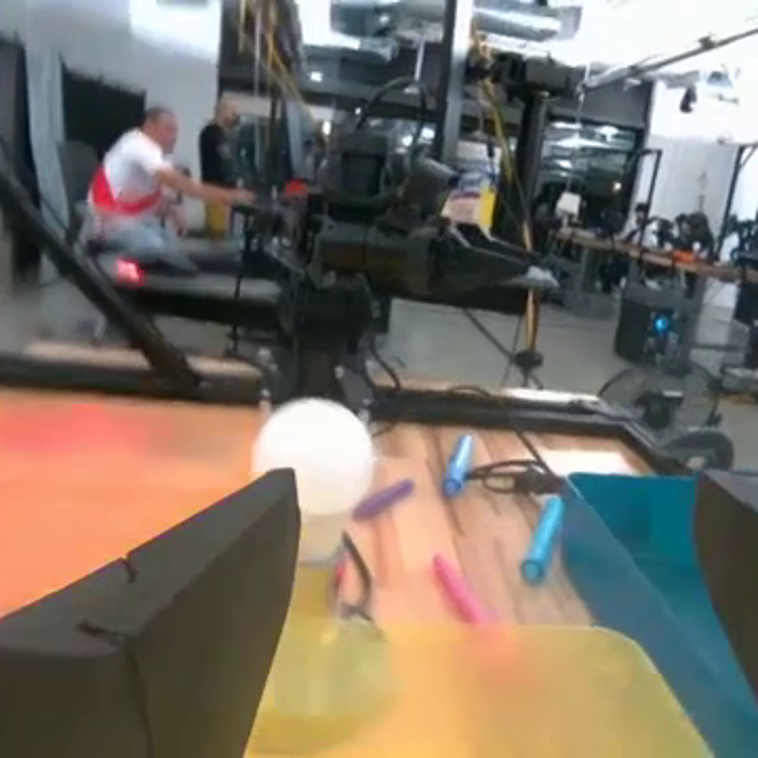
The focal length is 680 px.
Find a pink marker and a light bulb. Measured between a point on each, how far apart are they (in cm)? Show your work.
Pink marker: pixel (464, 603), depth ≈ 44.0 cm
Light bulb: pixel (312, 441), depth ≈ 31.1 cm
Difference across the image ≈ 13.7 cm
Depth difference = 44.0 - 31.1 = 12.9 cm
Distance = √(difference across the image² + depth difference²) = √(13.7² + 12.9²) = 18.8 cm
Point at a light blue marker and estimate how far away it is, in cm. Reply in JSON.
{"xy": [552, 516], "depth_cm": 55.2}
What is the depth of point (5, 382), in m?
0.714
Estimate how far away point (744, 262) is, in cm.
502.0
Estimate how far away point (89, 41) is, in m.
5.003
